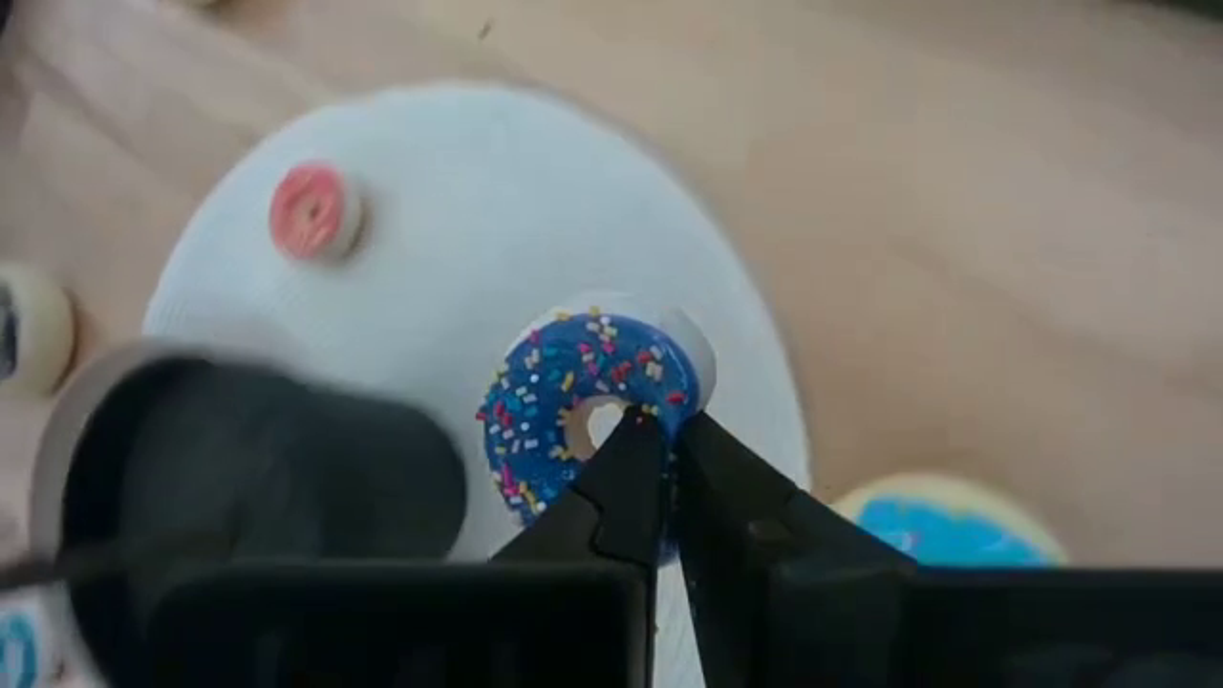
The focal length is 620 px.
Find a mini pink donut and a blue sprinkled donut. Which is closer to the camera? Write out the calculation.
Mini pink donut: pixel (308, 213), depth ≈ 28.6 cm
Blue sprinkled donut: pixel (576, 409), depth ≈ 11.0 cm
Comparison: 11.0 < 28.6
Answer: blue sprinkled donut
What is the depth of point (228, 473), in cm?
21.0
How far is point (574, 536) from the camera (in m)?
0.063
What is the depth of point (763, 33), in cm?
23.9
